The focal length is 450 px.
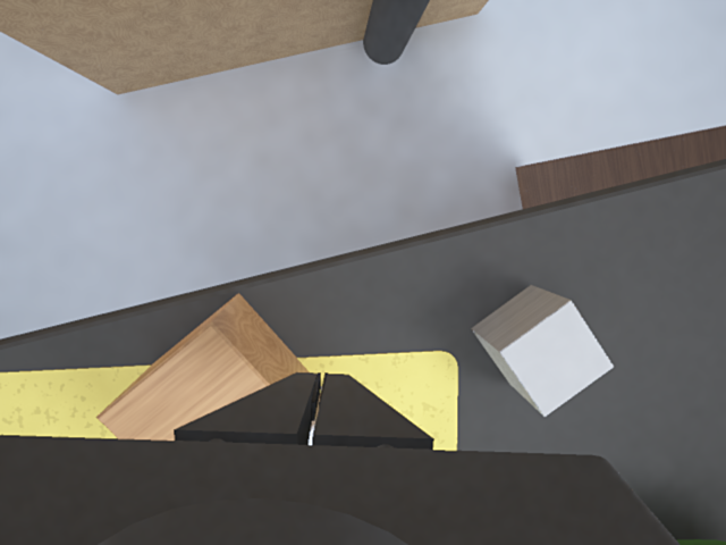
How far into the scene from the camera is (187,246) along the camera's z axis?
0.98m

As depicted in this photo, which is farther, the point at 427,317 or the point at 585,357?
the point at 427,317

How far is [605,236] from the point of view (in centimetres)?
23.3

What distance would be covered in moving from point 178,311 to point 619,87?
1128 mm

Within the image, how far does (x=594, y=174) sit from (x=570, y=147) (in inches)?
12.90

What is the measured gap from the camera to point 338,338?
0.23 m

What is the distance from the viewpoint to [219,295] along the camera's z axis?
220 mm

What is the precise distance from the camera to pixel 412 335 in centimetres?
23.2

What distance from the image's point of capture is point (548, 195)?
0.90m

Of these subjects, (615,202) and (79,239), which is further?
(79,239)

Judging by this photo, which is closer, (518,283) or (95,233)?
(518,283)

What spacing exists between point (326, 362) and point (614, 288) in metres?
0.16

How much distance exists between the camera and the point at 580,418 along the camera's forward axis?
24.8 cm

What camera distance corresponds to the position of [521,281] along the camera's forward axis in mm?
233

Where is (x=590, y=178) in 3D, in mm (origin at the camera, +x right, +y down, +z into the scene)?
(381, -157, 750)

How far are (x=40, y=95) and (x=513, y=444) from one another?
1092 millimetres

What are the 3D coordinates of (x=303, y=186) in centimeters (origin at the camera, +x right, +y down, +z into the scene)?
(-13.1, -18.8, 98.3)
